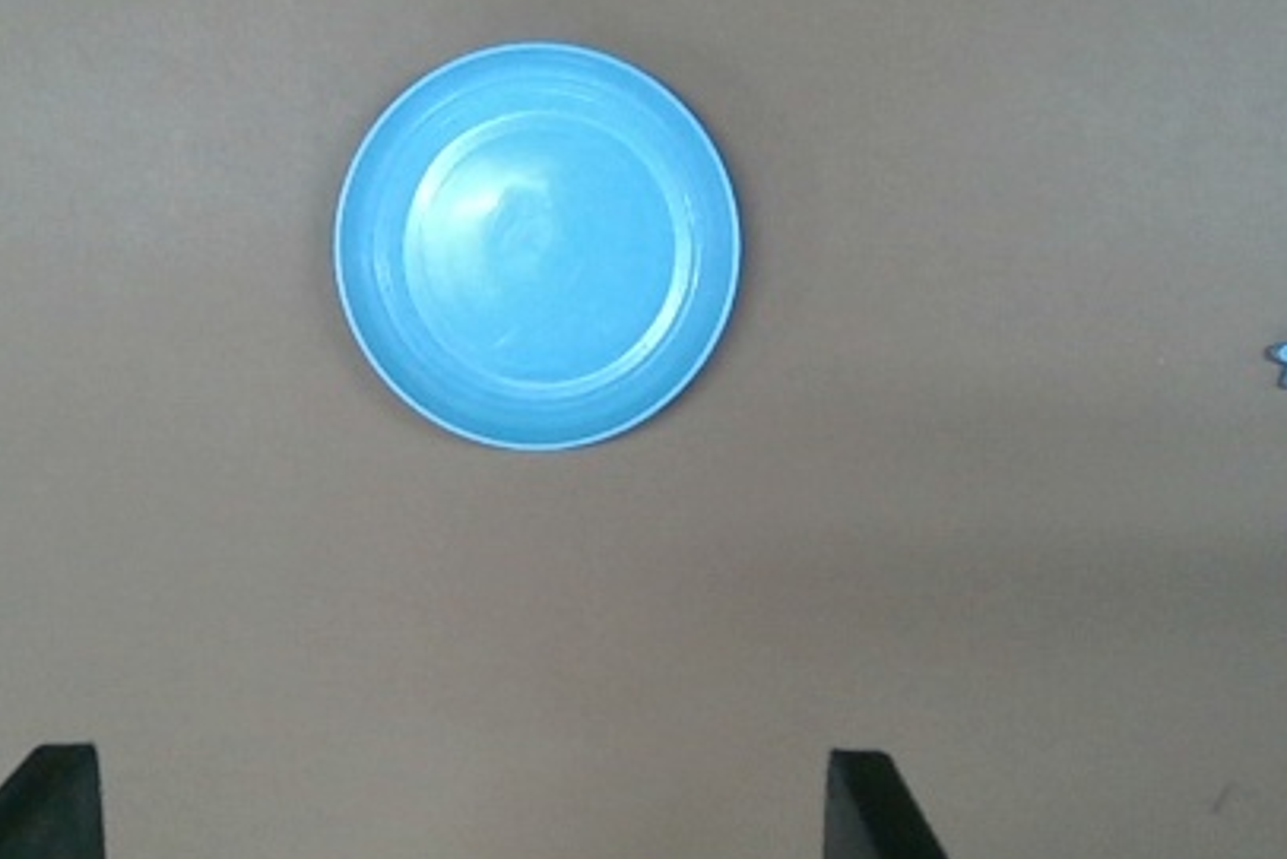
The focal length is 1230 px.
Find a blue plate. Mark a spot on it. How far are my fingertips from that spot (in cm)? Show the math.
Where the fingertips would meet: at (462, 820), depth ~ 16.4 cm
Blue plate: at (540, 229), depth ~ 62.3 cm
Forward = object depth - fingertip depth = 62.3 - 16.4 = 45.9 cm
Right of the fingertips ~ 1.1 cm
Down from the fingertips ~ -12.6 cm
Straight-line distance = sqrt(forward**2 + right**2 + down**2) = sqrt(45.9**2 + 1.1**2 + (-12.6)**2) = 47.6 cm
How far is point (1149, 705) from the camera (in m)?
0.635
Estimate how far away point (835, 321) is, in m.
0.623
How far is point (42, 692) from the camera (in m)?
0.660
